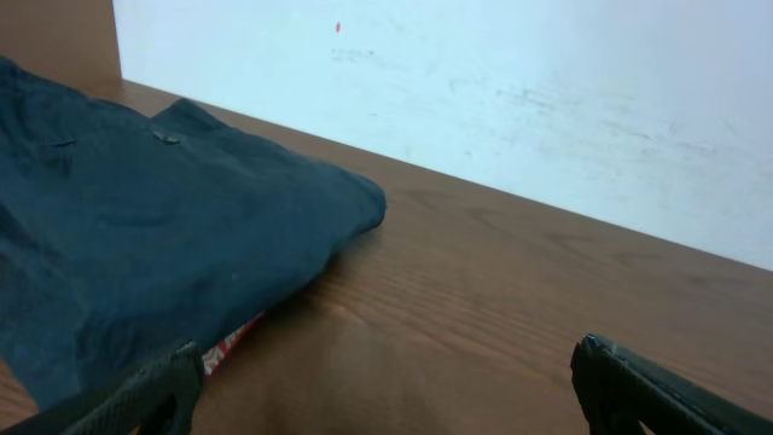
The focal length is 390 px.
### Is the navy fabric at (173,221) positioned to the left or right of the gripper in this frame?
left

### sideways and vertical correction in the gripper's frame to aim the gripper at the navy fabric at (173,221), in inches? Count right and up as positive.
-4.7, -1.0

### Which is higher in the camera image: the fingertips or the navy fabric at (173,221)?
the navy fabric at (173,221)

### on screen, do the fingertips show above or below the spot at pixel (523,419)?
above

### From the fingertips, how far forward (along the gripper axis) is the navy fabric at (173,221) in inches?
4.8

